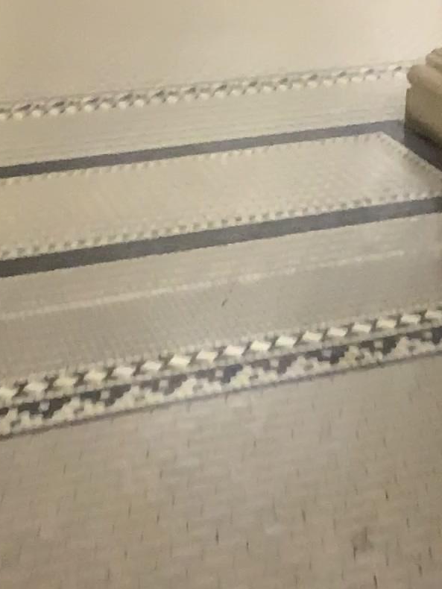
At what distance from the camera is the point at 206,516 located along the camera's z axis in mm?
2077

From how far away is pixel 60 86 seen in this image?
4466 millimetres

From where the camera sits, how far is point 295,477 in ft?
7.17

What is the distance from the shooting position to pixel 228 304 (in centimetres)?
283

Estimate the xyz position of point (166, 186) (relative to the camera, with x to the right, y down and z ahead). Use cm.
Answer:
(-16, -32, 353)

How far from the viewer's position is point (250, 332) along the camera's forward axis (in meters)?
2.70

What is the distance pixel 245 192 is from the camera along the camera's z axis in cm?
349

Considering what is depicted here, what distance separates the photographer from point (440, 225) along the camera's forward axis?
3269mm

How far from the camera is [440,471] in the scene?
220 centimetres

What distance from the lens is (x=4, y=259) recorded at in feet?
10.0
